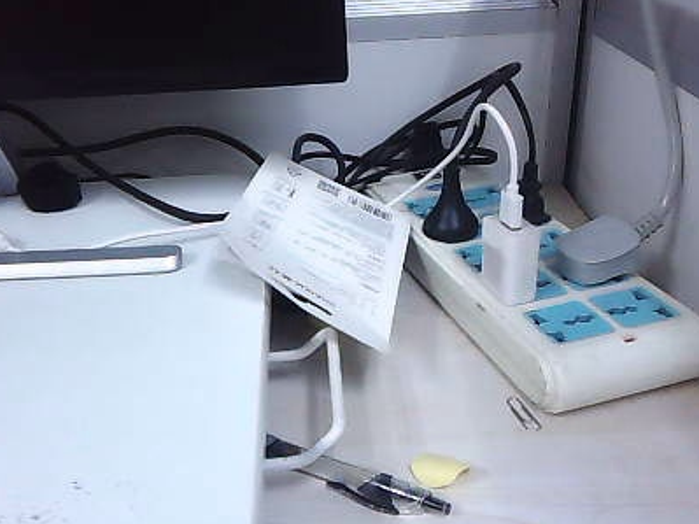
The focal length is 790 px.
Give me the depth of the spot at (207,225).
48.0cm.

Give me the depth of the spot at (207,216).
48.5cm.

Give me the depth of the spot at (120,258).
43.0cm.

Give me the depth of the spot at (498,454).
37.5cm.

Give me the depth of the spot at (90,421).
31.2cm.

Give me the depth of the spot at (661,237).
47.8cm.

